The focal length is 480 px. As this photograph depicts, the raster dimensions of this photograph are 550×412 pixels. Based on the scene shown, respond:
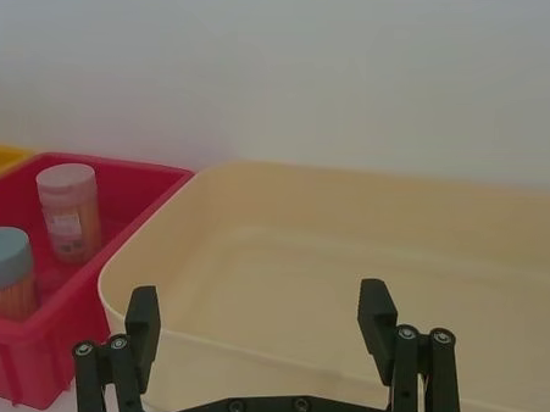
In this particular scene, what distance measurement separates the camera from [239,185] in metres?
0.464

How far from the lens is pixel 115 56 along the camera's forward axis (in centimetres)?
44.9

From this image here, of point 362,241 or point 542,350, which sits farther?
point 362,241

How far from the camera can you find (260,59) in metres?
0.421

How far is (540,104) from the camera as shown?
15.01 inches

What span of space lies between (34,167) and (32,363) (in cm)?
25.5

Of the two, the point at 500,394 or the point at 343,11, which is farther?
the point at 343,11

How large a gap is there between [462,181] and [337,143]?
0.112 meters

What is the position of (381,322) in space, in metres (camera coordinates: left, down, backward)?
(-0.034, 0.038, -0.159)

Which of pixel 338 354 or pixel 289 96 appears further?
pixel 289 96

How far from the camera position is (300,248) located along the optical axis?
464 mm

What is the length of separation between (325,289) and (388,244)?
3.12 inches

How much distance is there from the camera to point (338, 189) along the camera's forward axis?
0.451 meters

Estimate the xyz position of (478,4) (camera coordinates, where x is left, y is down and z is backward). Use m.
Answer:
(-0.150, -0.150, -0.360)

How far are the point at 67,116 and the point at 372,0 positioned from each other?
0.321m

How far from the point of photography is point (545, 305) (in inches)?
14.79

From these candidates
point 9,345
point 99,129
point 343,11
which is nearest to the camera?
point 9,345

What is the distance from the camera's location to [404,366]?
0.143 metres

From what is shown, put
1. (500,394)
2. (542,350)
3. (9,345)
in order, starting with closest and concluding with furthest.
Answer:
1. (9,345)
2. (500,394)
3. (542,350)

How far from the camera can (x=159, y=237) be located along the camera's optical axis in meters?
0.364

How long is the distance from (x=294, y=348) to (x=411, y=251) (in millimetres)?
149

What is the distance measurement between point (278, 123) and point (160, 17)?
0.145m

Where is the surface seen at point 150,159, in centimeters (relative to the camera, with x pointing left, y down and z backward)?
(12.9, -4.9, -48.8)
